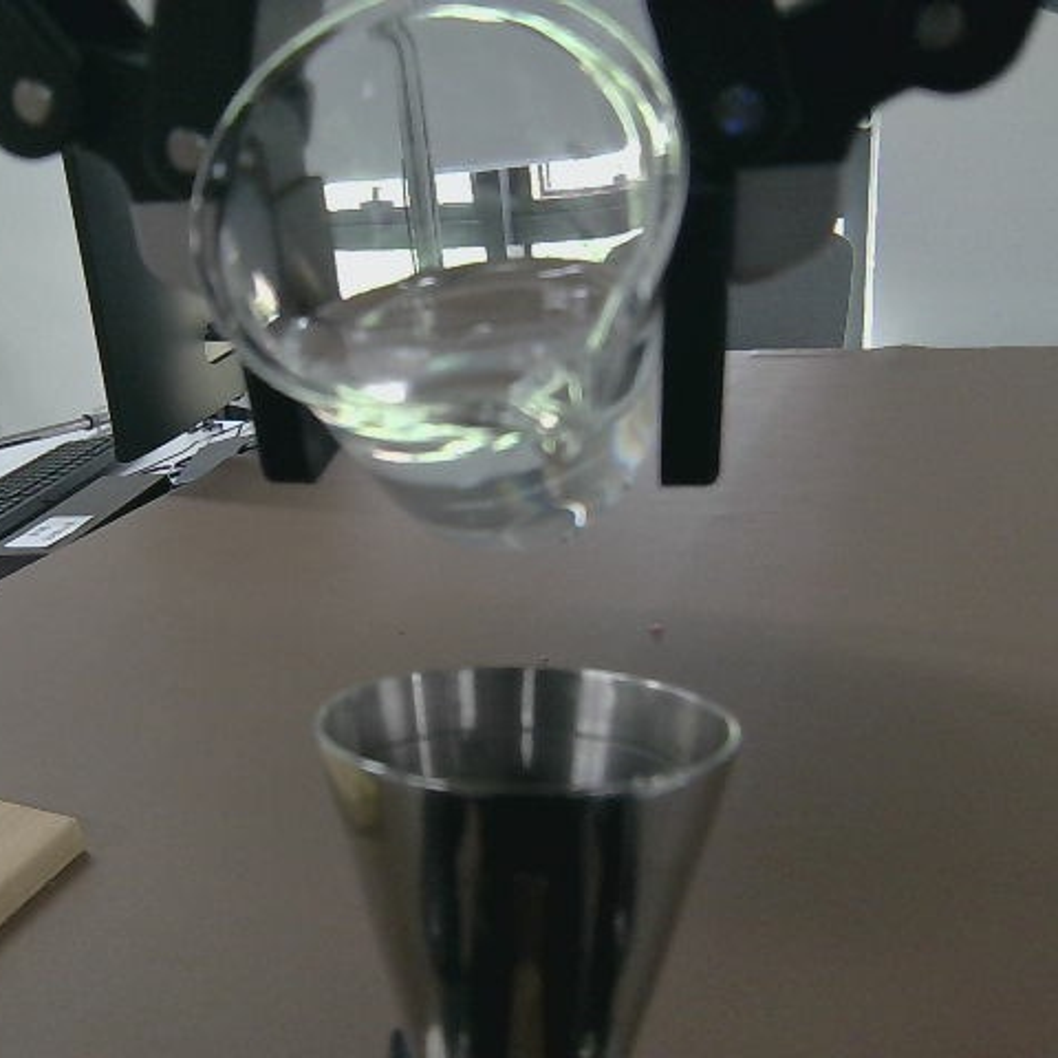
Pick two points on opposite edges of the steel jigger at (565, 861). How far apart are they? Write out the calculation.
True size ≈ 3.7 cm
Opposite edges: (355, 861), (697, 861)
Apparent size = 697 - 355 = 342 px
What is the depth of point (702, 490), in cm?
79.1
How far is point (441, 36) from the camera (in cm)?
10.0
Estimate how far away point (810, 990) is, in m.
0.335
